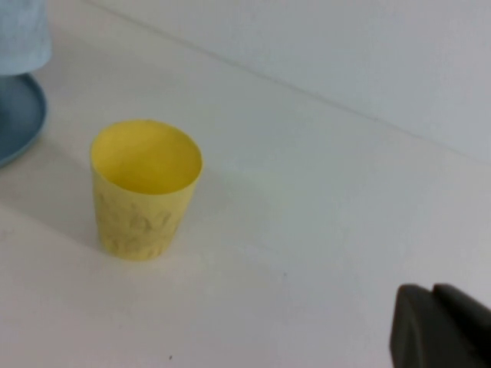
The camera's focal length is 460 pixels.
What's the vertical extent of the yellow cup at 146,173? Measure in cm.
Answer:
8.6 cm
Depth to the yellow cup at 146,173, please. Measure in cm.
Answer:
36.8 cm
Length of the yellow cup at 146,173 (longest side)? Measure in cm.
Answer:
10.4 cm
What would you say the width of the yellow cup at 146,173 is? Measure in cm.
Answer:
6.4 cm
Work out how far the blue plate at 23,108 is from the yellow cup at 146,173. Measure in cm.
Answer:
15.9 cm
